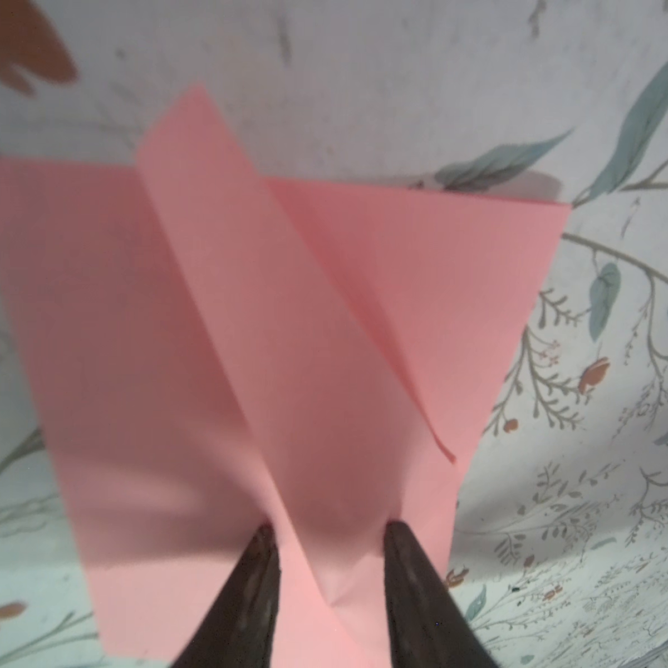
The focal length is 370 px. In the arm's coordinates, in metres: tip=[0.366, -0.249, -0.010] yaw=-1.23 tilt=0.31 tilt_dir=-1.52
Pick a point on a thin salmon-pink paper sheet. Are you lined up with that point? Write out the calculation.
Thin salmon-pink paper sheet: at (234, 430)
Spot straight below the gripper: (331, 546)
Error right in the image ≈ -0.019 m
Error up in the image ≈ 0.037 m
Image right, in the arm's axes = (cos(yaw), sin(yaw)) = (cos(-1.23), sin(-1.23)) = (0.334, -0.942)
Image up, in the arm's axes = (-sin(yaw), cos(yaw)) = (0.942, 0.334)
Move = error right * image right + error up * image up = -0.019 * (0.334, -0.942) + 0.037 * (0.942, 0.334) = (0.029, 0.030) m
Target = tip + move = (0.366, -0.249) + (0.029, 0.030) = (0.395, -0.219) m
Distance to move = sqrt(0.029^2 + 0.030^2) = 0.042 m
Lined up (within 0.02 m)? 0.042 >= 0.02, so no
